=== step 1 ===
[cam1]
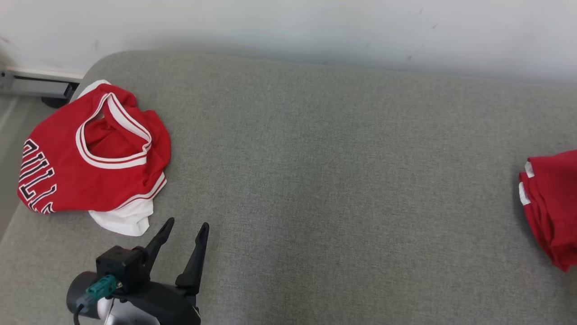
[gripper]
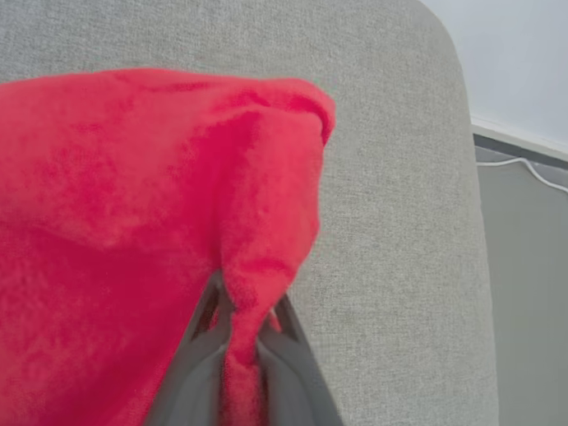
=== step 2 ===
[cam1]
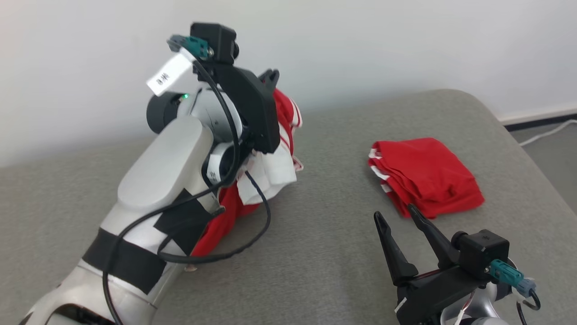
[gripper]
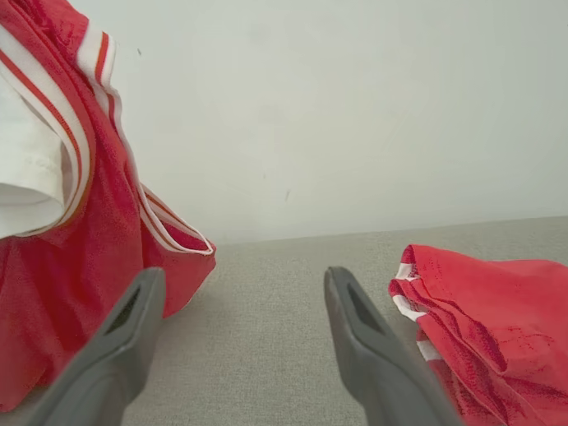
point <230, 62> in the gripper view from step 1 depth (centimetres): 22.9
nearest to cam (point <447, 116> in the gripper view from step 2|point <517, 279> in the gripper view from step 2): point <517, 279> in the gripper view from step 2
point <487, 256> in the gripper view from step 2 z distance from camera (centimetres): 42.3
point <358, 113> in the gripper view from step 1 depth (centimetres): 26.8
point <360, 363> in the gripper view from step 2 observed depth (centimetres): 8.0
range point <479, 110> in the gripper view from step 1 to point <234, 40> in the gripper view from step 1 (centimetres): 55.5
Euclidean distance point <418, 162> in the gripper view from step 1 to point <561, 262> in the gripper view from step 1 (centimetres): 79.8
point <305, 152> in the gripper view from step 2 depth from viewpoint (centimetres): 60.7
